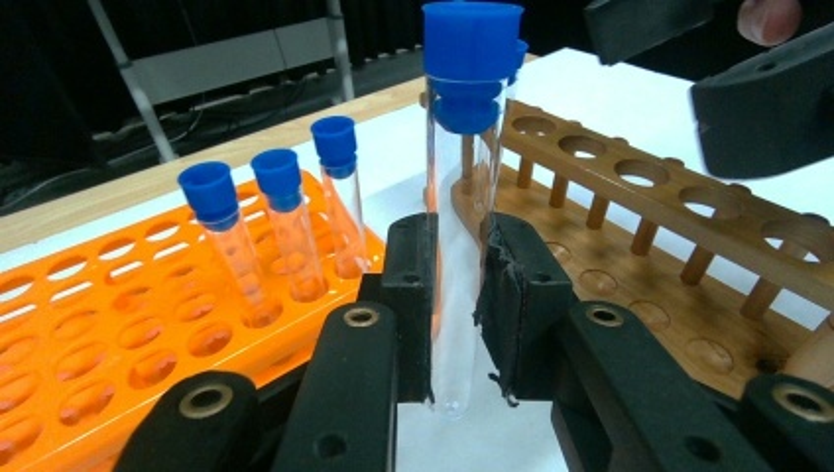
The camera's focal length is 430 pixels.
If this photo were printed on thin paper and viewed from the back against a light, which side would the blue cap located at <203, 179> be on, left or right?
Answer: right
Suppose you stand behind the camera facing the same way. Which shoulder, left or right, is the orange plastic rack located at <122, 309> farther from?
Answer: right
